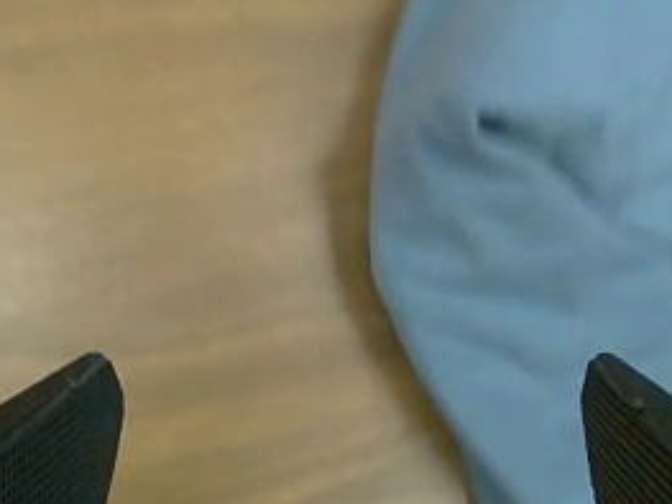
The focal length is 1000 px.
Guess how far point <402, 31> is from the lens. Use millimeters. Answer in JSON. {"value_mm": 303}
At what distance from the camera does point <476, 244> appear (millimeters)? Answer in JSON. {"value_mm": 303}
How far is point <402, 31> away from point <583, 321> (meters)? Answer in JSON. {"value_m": 0.106}
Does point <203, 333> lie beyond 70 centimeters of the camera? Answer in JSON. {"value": false}
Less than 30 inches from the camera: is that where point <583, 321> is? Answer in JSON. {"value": true}
